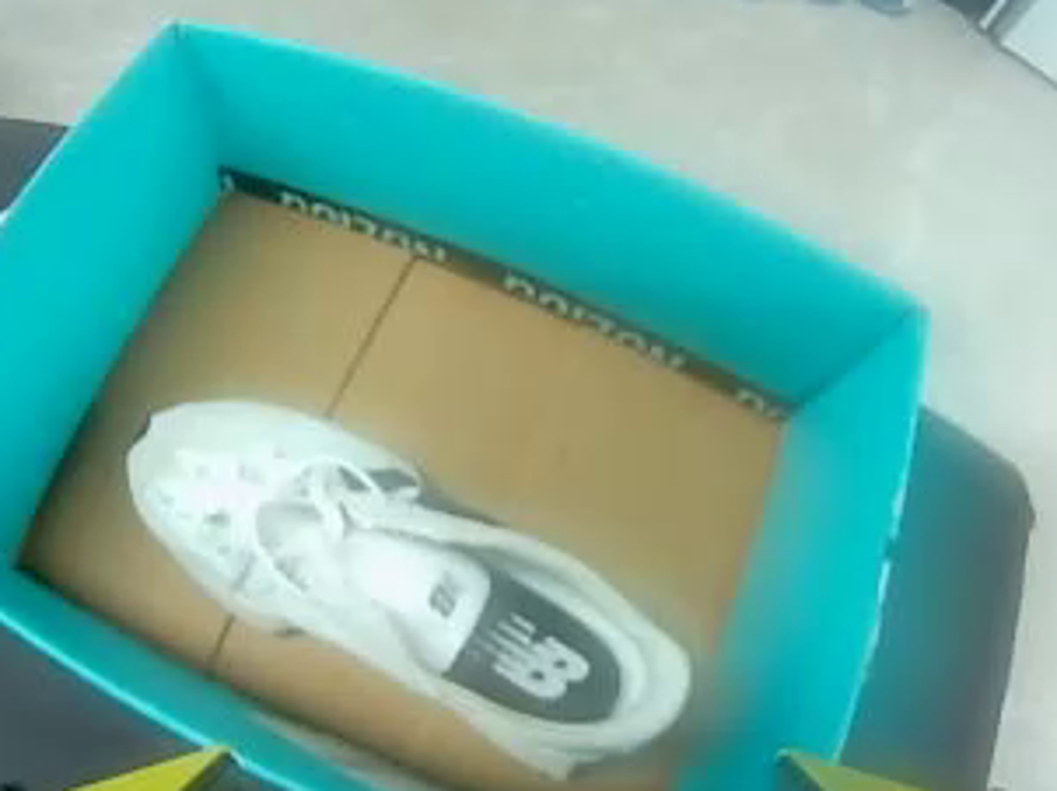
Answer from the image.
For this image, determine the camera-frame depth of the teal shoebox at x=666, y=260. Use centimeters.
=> About 35.1 centimeters.
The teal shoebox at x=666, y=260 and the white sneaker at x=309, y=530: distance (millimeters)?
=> About 214 millimeters.
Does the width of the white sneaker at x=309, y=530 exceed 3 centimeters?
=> Yes.
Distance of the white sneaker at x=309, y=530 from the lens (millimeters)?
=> About 309 millimeters.
